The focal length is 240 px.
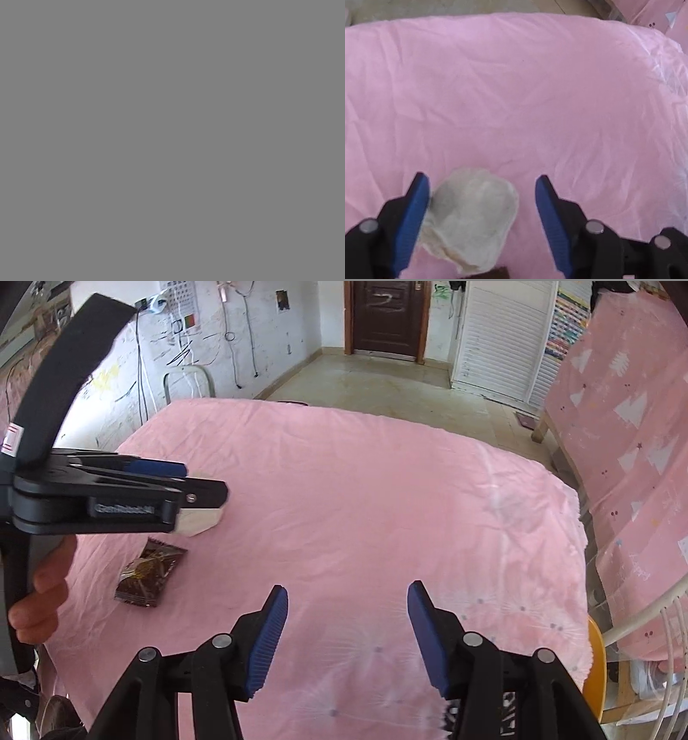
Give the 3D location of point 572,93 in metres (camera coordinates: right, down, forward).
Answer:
(0.047, -0.037, 0.192)

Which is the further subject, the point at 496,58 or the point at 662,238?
the point at 496,58

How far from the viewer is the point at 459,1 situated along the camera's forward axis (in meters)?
1.347

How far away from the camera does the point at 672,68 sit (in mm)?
246

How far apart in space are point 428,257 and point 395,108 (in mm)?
103

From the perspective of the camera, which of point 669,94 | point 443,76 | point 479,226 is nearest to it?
point 479,226

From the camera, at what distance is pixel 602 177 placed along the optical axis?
0.548 feet

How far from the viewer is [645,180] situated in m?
0.172

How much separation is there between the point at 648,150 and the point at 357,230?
20.5 centimetres

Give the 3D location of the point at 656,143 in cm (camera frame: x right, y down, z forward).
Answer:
(12.5, 0.5, 18.8)

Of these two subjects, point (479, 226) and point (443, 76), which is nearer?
point (479, 226)

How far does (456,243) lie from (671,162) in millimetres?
186

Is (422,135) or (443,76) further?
(443,76)

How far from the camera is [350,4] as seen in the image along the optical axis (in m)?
1.172

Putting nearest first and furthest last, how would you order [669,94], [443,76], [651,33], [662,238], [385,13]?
[662,238]
[443,76]
[669,94]
[651,33]
[385,13]

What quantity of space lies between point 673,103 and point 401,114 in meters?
0.256

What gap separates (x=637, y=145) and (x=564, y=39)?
4.67 inches

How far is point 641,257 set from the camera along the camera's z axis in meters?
0.071

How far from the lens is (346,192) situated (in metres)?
0.122

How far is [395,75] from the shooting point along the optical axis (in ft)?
0.539

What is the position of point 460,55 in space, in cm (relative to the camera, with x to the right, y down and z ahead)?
(-4.4, -6.8, 18.5)

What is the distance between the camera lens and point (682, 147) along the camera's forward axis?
0.196 metres

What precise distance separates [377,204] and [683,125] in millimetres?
276
